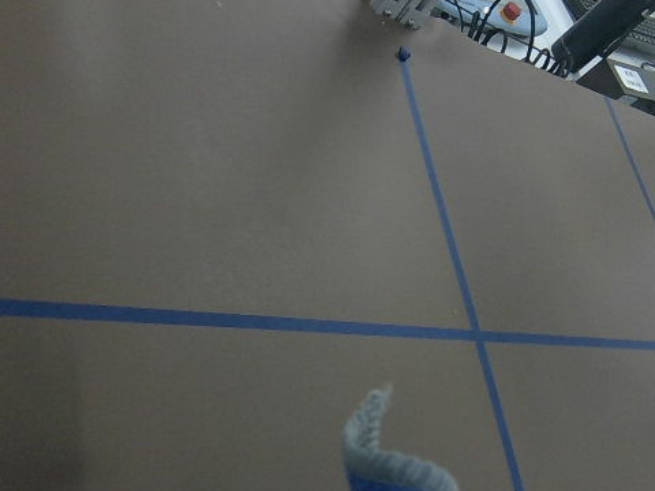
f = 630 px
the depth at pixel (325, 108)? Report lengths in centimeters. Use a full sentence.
Pixel (325, 108) is at a depth of 58.2 cm.
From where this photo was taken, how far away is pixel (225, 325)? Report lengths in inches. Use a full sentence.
In camera coordinates, pixel (225, 325) has a depth of 16.7 in.
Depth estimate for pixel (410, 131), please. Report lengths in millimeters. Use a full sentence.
Pixel (410, 131) sits 631 mm from the camera.
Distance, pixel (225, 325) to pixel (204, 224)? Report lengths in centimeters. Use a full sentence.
The estimated distance from pixel (204, 224) to pixel (225, 325) is 7.6 cm.
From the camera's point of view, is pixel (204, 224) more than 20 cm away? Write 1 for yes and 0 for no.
1
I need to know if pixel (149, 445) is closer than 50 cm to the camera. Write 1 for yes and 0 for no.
1
